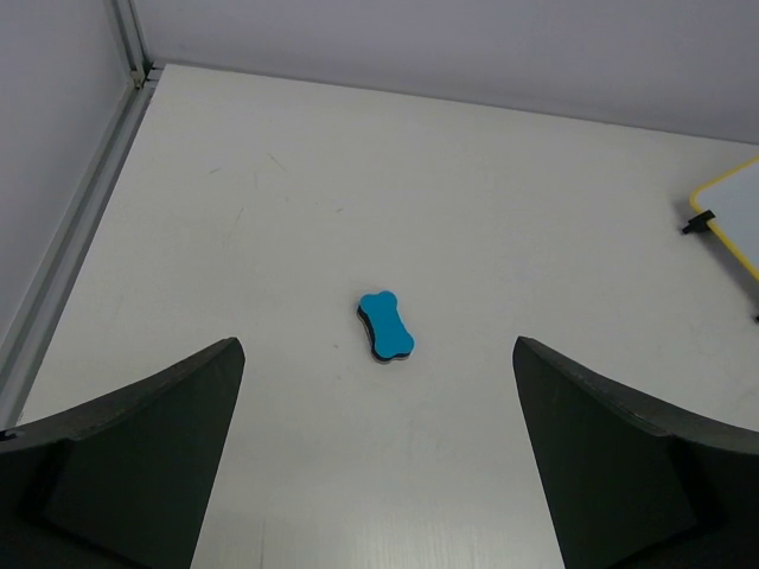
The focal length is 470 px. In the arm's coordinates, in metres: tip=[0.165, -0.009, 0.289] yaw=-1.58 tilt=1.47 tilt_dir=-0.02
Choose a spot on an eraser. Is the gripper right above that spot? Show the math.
Eraser: at (386, 326)
Where the gripper would land: (333, 500)
Error right in the image ≈ 0.042 m
Error up in the image ≈ 0.158 m
Image right, in the arm's axes = (cos(yaw), sin(yaw)) = (cos(-1.58), sin(-1.58)) = (-0.009, -1.000)
Image up, in the arm's axes = (-sin(yaw), cos(yaw)) = (1.000, -0.009)
Move = error right × image right + error up × image up = 0.042 × (-0.009, -1.000) + 0.158 × (1.000, -0.009) = (0.158, -0.043) m
Target = tip + move = (0.165, -0.009) + (0.158, -0.043) = (0.323, -0.052) m
Length of the move = √(0.158² + (-0.043)²) = 0.164 m
Lined up (within 0.02 m)? 0.164 ≥ 0.02, so no
